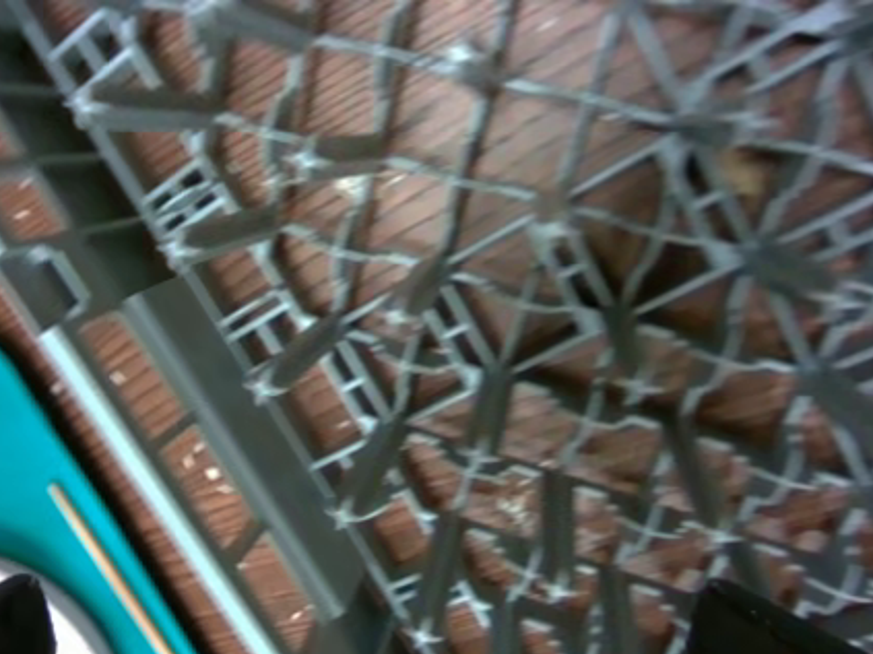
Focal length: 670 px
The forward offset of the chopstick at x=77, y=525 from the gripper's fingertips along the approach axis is 24.0 centimeters.
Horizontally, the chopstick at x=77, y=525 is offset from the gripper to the left.
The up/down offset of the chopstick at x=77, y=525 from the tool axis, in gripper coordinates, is 17.1 centimeters down.
